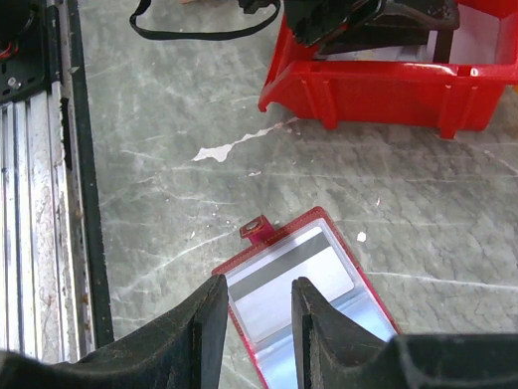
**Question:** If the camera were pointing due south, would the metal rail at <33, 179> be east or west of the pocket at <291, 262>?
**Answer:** east

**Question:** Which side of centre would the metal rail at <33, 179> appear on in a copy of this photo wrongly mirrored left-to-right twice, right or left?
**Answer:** left

